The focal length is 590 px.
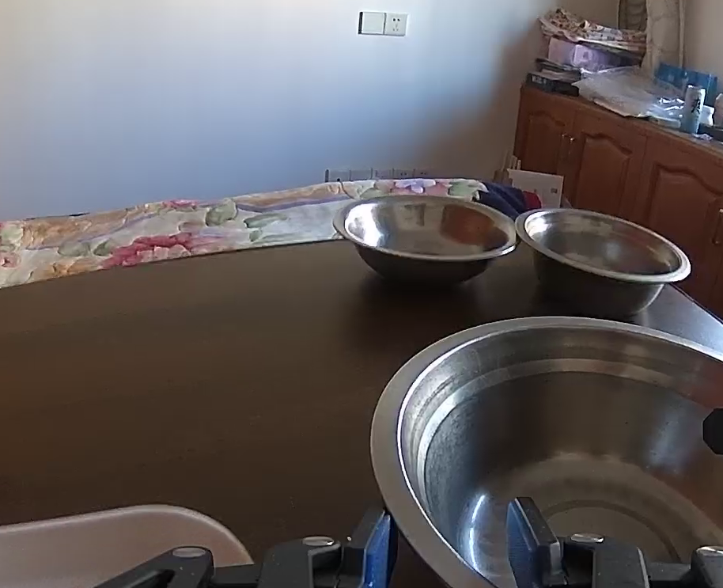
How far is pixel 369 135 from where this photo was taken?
7.084ft

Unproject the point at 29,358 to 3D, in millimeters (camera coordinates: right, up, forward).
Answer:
(-208, -31, 320)

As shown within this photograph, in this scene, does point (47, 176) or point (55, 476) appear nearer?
point (55, 476)

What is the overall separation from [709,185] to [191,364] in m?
1.45

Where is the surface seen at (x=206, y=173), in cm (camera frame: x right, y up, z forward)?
(-56.8, 44.3, 205.9)

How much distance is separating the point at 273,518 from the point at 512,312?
0.22m

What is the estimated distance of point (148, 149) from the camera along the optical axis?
1.96 metres

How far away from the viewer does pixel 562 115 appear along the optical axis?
1.94m

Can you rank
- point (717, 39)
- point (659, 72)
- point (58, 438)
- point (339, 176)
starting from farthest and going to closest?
point (339, 176) → point (659, 72) → point (717, 39) → point (58, 438)

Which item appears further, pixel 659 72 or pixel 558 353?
pixel 659 72

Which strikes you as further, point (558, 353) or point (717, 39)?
point (717, 39)

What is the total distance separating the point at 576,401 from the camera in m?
0.22

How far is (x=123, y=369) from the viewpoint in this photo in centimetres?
31.1

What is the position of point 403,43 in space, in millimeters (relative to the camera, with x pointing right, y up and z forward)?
(122, 930, 2028)

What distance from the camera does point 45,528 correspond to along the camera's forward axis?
0.546 feet

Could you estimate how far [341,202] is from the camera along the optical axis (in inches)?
53.09

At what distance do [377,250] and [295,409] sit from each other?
0.428 ft

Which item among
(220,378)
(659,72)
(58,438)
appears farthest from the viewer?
(659,72)

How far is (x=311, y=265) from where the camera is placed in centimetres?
43.7

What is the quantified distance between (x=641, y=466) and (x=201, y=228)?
1144 millimetres

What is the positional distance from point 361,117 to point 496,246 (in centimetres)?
181.5

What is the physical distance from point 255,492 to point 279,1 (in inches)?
78.12

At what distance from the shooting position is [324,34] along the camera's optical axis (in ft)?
6.40
